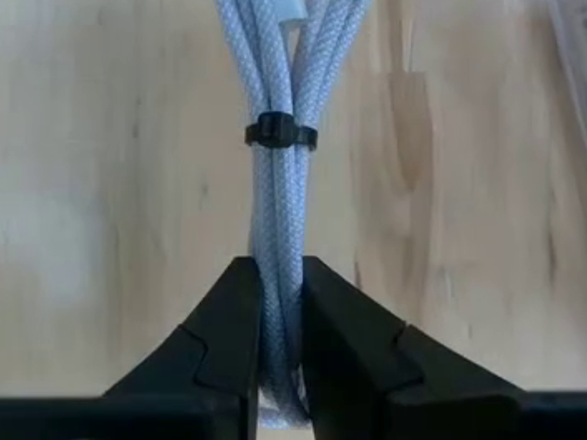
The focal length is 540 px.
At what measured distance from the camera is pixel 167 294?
0.415 feet

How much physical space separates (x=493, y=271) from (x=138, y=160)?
9.5cm

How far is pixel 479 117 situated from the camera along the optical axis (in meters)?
0.148

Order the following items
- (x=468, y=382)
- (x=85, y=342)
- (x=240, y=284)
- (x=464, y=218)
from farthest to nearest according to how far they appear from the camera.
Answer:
1. (x=464, y=218)
2. (x=85, y=342)
3. (x=240, y=284)
4. (x=468, y=382)

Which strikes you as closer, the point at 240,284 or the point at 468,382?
the point at 468,382

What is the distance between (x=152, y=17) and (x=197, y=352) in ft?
0.295

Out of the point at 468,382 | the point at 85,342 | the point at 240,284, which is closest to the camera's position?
the point at 468,382

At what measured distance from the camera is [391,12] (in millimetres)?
142

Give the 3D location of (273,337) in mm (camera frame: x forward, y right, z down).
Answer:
(95, -4, 20)

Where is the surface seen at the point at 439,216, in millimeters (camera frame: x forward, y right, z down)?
(145, 37, -1)

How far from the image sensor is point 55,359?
12.0 cm

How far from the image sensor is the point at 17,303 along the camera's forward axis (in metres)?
0.118

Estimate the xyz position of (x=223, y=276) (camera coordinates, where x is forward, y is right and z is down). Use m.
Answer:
(0.097, -0.013, 0.010)

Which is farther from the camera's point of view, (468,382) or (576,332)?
(576,332)

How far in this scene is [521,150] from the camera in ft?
0.495

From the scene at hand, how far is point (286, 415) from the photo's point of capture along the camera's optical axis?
0.097 m

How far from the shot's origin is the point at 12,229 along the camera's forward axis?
118mm

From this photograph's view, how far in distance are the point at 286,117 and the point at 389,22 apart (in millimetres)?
61

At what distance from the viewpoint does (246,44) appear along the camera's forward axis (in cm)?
9.9

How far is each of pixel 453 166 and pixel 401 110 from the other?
2.0 centimetres

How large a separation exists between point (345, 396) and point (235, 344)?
2.1 cm

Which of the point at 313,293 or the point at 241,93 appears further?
the point at 241,93

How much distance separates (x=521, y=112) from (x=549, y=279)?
0.045 meters
